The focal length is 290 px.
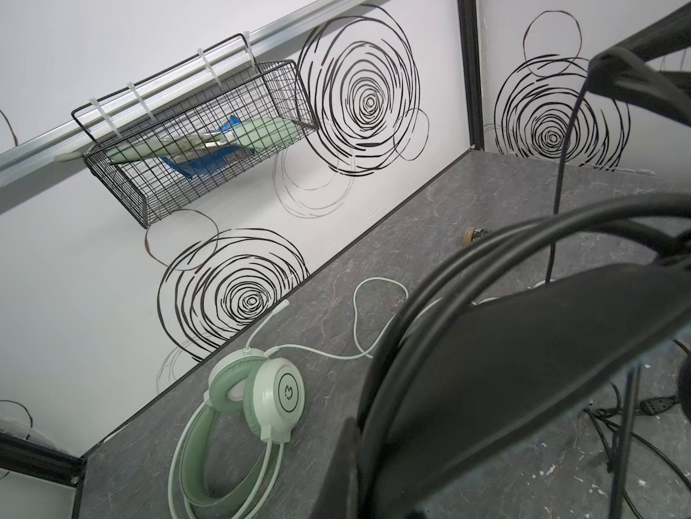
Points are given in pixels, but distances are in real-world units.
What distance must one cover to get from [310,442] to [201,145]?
404 mm

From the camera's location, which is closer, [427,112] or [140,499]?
[140,499]

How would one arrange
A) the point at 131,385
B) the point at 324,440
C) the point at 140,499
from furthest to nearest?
the point at 131,385 > the point at 140,499 > the point at 324,440

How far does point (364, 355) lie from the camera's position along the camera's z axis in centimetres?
48.9

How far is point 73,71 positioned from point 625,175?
93.0cm

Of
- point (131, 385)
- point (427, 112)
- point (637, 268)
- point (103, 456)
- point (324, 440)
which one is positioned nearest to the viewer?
point (637, 268)

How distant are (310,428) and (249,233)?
38.5 cm

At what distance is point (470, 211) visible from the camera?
0.637 m

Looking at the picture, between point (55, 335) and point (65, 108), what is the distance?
35.3cm

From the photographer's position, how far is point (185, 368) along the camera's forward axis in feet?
2.201

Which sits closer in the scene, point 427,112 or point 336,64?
point 336,64

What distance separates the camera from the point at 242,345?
2.043ft

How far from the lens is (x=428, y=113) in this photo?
74.5cm

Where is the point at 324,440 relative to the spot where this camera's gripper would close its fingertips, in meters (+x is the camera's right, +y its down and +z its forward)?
(-0.036, 0.193, 0.328)

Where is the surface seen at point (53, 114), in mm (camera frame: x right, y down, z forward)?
(-401, -186, 436)

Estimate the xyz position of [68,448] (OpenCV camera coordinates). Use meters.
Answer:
(-0.543, 0.347, 0.609)

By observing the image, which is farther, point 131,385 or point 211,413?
point 131,385

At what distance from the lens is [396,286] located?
569mm

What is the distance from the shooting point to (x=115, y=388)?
61.6 cm

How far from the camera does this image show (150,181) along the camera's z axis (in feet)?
1.595

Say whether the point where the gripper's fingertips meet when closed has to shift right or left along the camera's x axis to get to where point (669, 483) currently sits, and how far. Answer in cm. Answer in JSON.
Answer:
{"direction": "right", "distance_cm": 30.8}

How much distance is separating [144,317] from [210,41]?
1.574ft

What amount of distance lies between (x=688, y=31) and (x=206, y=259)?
67.3cm

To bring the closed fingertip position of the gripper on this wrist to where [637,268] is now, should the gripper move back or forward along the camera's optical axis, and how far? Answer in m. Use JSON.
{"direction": "back", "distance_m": 0.026}

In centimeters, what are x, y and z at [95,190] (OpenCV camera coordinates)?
(-39.3, -10.2, 49.4)

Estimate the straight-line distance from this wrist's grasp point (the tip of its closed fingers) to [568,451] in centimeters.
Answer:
34.9

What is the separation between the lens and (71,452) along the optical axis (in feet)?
2.015
